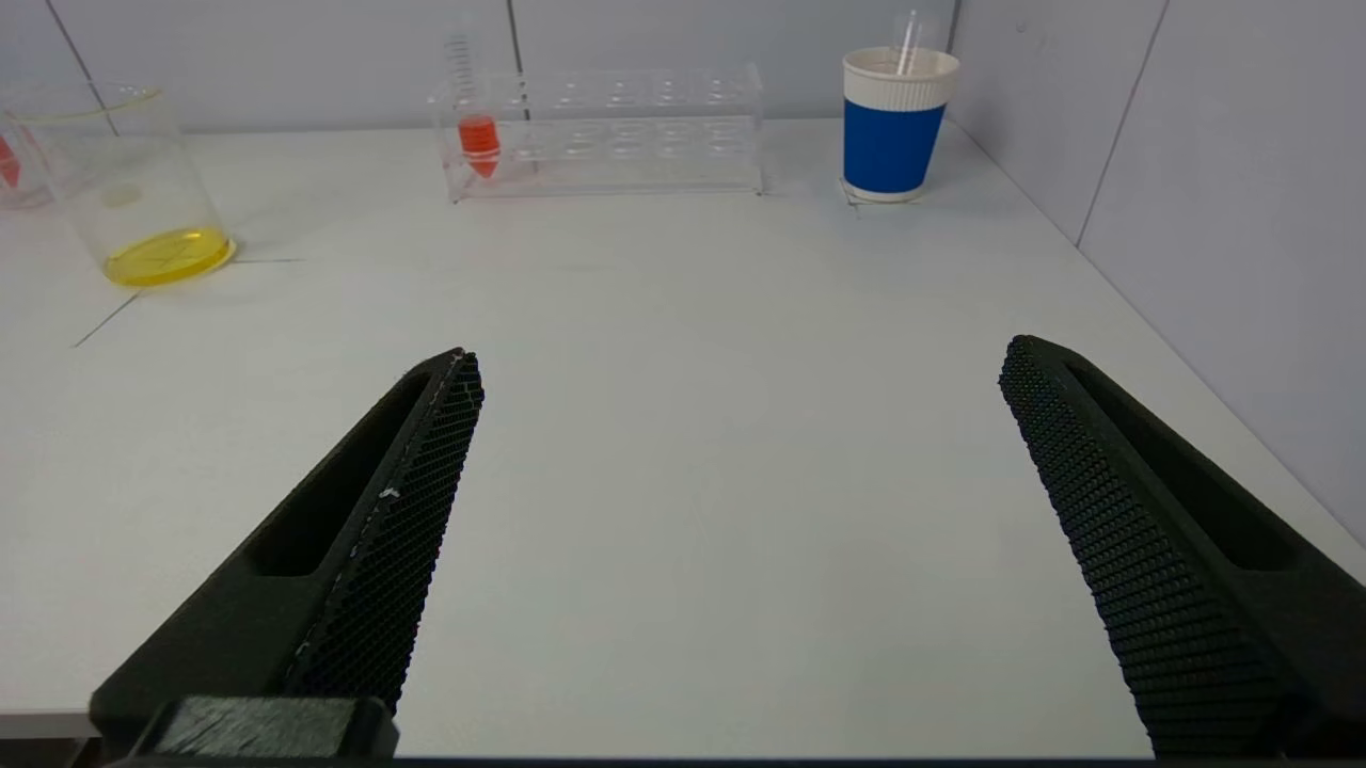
The blue paper cup: how wide? Reply in plain English.
Answer: The real width of the blue paper cup is roughly 0.063 metres.
What's the range from the camera to the blue paper cup? Reply in plain English.
Answer: Seen from the camera, the blue paper cup lies at a depth of 0.453 metres.
